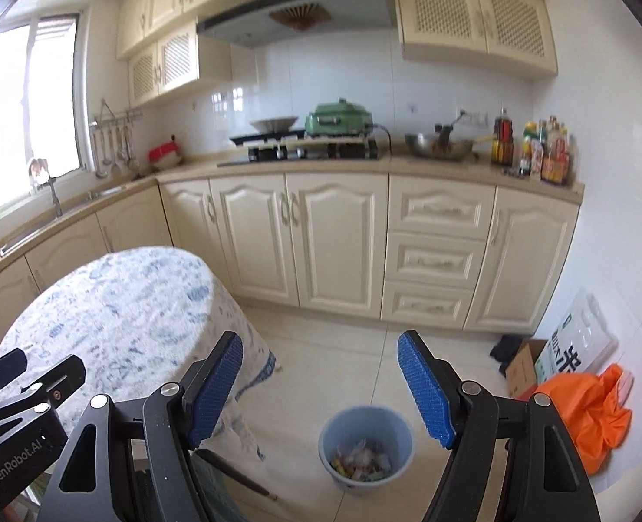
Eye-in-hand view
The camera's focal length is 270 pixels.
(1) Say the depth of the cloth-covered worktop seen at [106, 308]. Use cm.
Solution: Approx. 35.1 cm.
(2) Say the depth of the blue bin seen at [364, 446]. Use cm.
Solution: Approx. 71.2 cm.
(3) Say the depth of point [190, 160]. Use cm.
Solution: Approx. 177.7 cm.
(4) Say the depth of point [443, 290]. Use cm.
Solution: Approx. 103.3 cm.
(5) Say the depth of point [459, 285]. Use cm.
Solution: Approx. 99.7 cm.
